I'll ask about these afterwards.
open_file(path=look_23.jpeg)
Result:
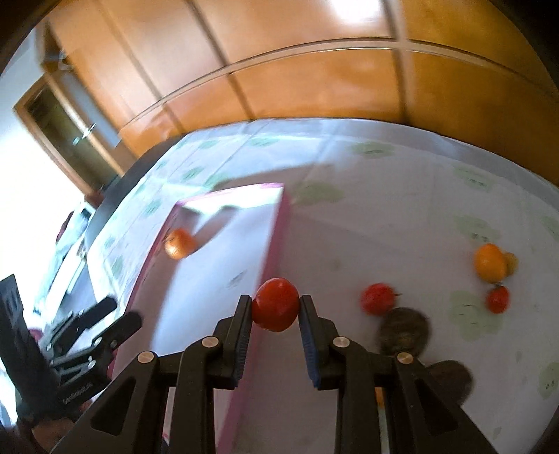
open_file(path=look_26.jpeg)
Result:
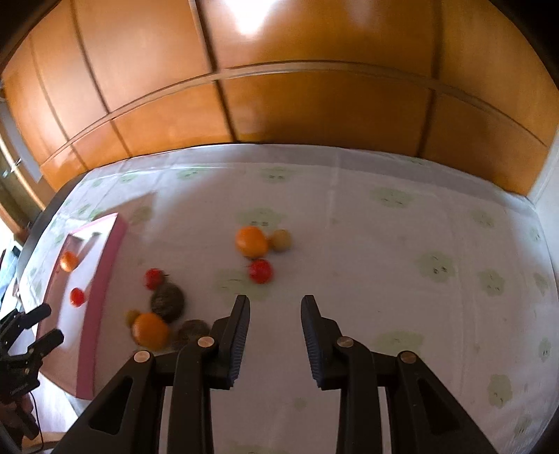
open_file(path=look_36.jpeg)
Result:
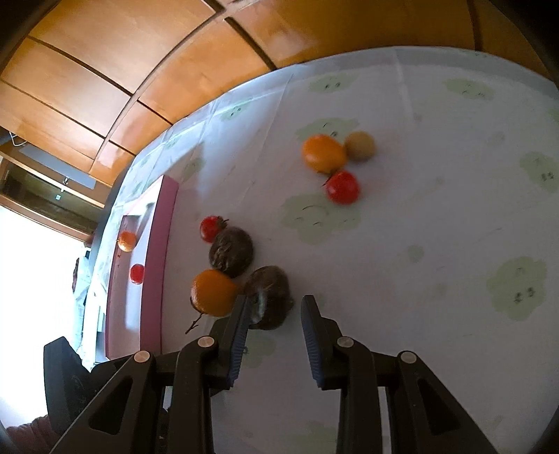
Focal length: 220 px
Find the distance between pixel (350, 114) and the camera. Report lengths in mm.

181 mm.

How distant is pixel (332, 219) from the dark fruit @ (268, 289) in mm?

73 mm.

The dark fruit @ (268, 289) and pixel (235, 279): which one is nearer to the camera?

The dark fruit @ (268, 289).

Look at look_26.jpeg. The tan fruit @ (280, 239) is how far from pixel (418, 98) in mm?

331 mm.

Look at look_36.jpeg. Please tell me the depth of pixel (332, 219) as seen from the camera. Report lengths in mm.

162 mm.

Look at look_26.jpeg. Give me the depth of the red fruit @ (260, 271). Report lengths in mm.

215 mm.

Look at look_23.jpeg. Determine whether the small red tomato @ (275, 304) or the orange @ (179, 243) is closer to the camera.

The small red tomato.

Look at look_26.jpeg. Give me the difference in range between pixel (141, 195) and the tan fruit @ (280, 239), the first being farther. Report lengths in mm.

118 mm.

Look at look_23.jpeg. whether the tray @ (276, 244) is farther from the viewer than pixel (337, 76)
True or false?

False.

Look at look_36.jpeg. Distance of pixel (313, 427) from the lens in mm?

112 mm.

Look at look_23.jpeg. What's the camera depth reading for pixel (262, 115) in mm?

462 mm.

